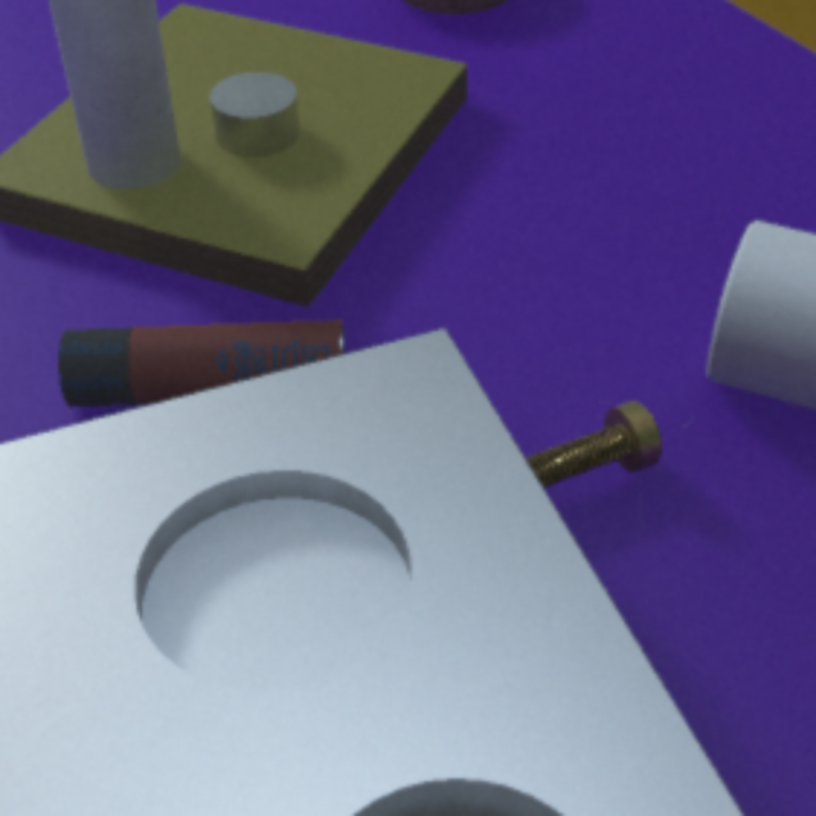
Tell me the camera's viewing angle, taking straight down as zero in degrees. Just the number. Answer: 45
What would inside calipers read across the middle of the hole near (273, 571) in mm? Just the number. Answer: 48
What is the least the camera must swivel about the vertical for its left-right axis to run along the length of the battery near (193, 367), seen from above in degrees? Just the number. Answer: 2
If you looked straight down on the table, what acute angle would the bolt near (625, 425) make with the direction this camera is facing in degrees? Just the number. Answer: 65
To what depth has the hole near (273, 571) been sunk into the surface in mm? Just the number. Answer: 8
